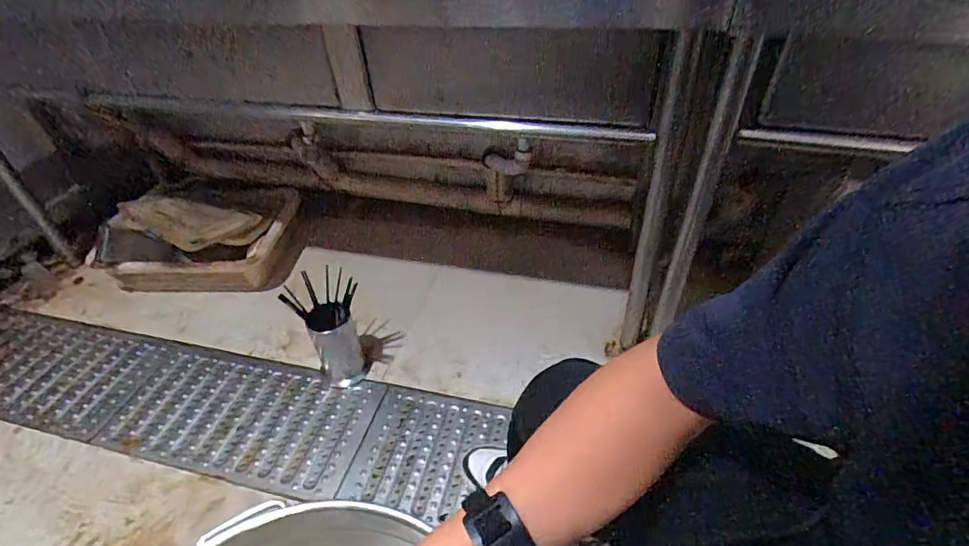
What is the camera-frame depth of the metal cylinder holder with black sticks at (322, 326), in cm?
109.1
